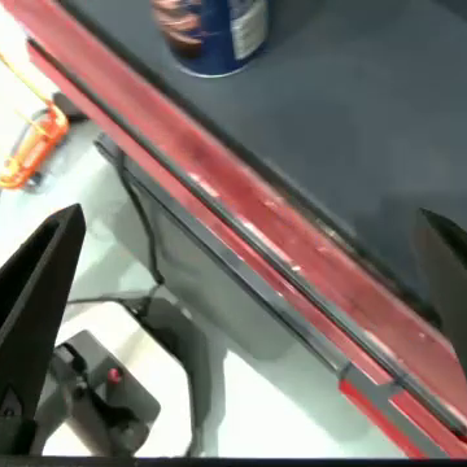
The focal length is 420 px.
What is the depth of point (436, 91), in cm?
24.3
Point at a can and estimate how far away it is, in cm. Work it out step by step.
Pixel: (214, 30)
Opposite edges: (165, 38), (265, 38)
Size in pixels = 265 - 165 = 100 px
Real size ≈ 5.8 cm
Distance = focal length · real size / size in pixels = 420 · 5.8 / 100 = 24.4 cm
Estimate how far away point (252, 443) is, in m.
1.04
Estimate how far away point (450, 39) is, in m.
0.25
